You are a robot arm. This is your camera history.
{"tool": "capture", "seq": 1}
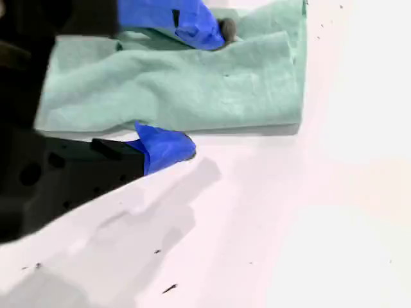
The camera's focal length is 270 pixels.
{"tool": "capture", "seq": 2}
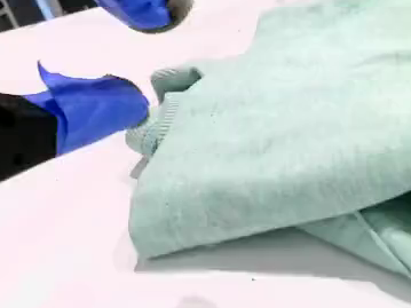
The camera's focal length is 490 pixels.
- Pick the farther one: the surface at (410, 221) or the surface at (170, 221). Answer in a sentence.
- Between the surface at (410, 221) and the surface at (170, 221), the greater distance from the camera belongs to the surface at (170, 221).
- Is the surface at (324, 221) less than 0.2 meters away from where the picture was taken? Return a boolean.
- true
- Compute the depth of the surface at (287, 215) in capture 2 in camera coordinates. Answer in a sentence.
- Along the camera's viewing axis, the surface at (287, 215) in capture 2 is 0.13 meters out.
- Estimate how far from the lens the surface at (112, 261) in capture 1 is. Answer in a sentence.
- Measured from the camera, the surface at (112, 261) in capture 1 is 0.15 meters away.
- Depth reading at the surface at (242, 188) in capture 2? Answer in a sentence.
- Measured from the camera, the surface at (242, 188) in capture 2 is 0.13 meters away.
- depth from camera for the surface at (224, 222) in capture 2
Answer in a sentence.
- The range from the camera to the surface at (224, 222) in capture 2 is 0.13 meters.
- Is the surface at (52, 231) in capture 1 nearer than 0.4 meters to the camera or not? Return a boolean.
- true
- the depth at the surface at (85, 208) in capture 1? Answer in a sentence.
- The distance between the lens and the surface at (85, 208) in capture 1 is 0.17 meters.
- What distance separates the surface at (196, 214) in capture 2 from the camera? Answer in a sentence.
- The distance between the lens and the surface at (196, 214) in capture 2 is 0.14 meters.
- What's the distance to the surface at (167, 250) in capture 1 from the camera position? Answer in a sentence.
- The photo places the surface at (167, 250) in capture 1 at a depth of 0.16 meters.
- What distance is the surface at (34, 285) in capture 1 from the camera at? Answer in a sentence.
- The range from the camera to the surface at (34, 285) in capture 1 is 0.15 meters.
